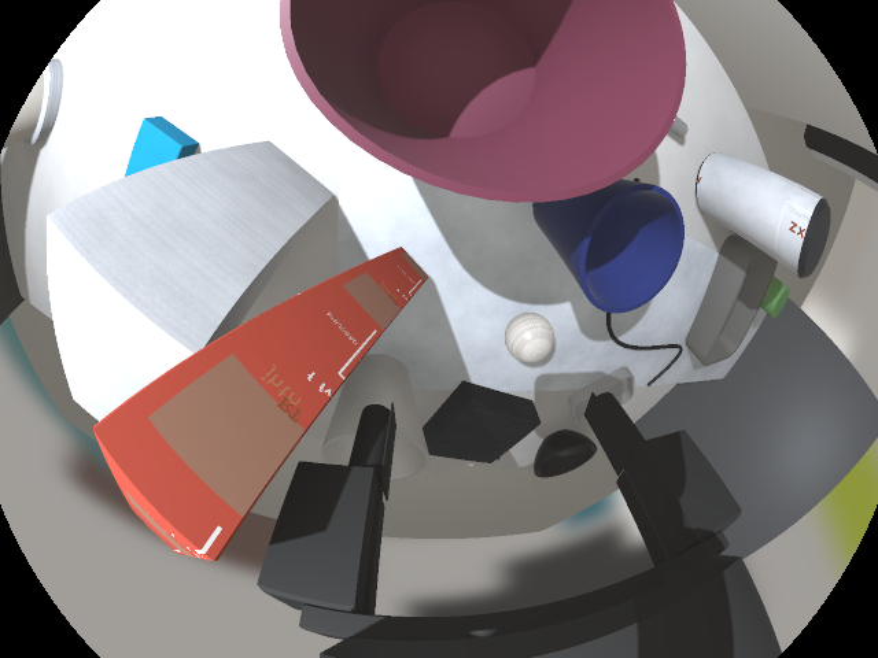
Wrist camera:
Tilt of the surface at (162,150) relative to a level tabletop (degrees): 0
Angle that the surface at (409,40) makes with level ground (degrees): 0
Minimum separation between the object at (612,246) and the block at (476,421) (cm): 15
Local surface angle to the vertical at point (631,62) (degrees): 4
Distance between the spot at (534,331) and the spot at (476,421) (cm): 11
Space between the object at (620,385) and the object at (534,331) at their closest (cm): 12
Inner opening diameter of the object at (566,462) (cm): 9
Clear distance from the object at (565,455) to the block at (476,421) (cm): 6
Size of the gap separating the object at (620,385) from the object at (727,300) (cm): 10
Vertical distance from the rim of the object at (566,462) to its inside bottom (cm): 3
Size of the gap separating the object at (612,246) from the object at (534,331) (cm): 5
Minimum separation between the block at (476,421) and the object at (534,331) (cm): 6
